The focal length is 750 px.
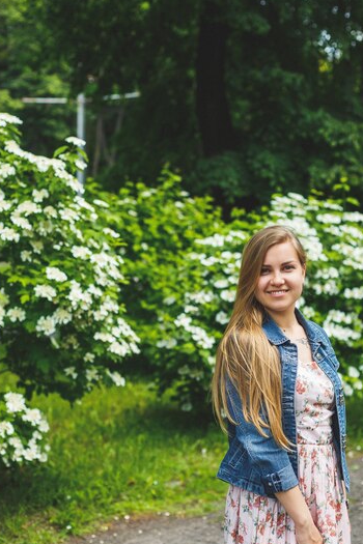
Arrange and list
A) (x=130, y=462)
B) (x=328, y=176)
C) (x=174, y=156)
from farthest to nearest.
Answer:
1. (x=174, y=156)
2. (x=328, y=176)
3. (x=130, y=462)

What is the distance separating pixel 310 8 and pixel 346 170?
7.15 feet

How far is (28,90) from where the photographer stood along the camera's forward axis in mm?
33525

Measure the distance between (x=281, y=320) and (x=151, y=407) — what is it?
15.1 ft

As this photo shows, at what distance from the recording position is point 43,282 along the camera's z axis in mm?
4302

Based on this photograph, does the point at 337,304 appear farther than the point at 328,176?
No

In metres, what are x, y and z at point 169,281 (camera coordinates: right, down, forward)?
(-0.11, 0.09, 7.13)

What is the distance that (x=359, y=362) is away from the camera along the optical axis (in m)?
6.13

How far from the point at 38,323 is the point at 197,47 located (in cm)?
833

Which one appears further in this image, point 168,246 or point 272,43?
point 272,43

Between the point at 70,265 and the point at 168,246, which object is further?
the point at 168,246

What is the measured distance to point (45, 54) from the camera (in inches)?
511

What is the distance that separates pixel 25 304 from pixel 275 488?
2465 millimetres

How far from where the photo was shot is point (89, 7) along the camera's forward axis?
1178cm

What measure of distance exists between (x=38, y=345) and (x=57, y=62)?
957 centimetres

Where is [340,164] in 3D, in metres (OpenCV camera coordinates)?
(2.14, -1.45, 10.07)

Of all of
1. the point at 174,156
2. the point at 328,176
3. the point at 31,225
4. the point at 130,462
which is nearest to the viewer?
the point at 31,225

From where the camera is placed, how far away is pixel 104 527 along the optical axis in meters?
4.55

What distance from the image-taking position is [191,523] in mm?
4653

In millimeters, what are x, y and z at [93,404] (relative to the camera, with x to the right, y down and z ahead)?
(-836, 1267, 7126)

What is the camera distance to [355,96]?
35.6 feet

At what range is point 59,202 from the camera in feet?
15.0

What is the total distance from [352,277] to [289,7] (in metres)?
5.25
